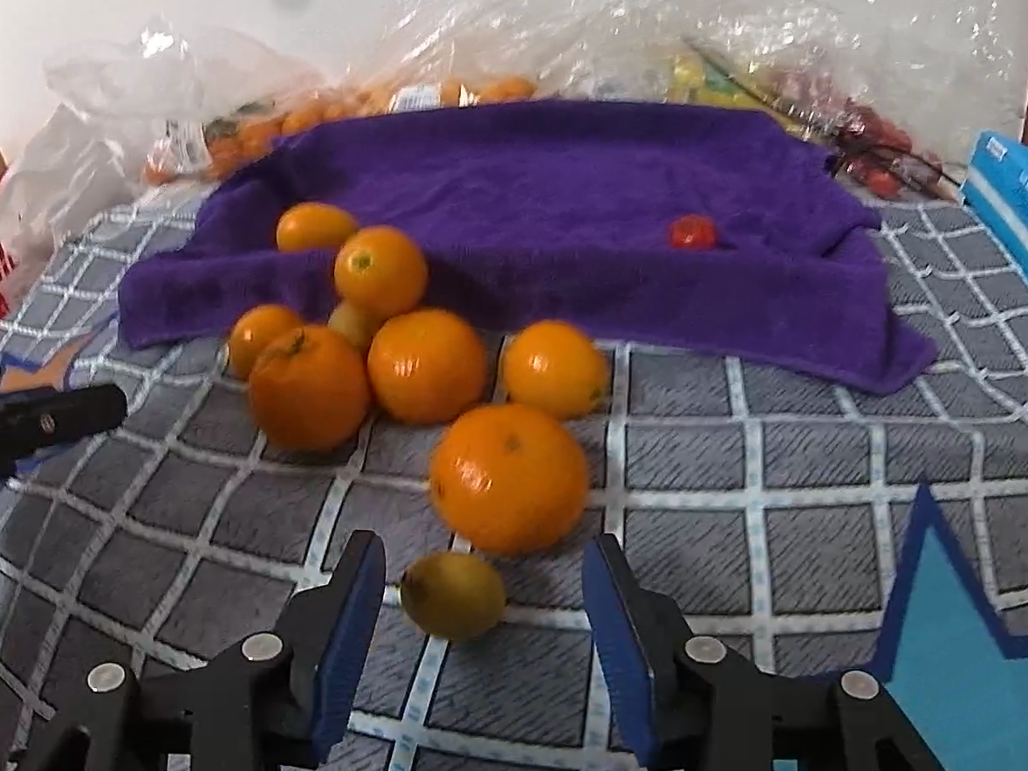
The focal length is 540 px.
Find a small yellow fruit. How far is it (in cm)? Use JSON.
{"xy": [453, 594], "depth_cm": 12.1}
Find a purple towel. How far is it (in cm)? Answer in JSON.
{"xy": [560, 209], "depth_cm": 27.4}
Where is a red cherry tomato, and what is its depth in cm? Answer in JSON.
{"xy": [693, 233], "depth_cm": 21.1}
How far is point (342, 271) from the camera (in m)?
0.173
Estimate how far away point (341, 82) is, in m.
0.448
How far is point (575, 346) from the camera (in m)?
0.169
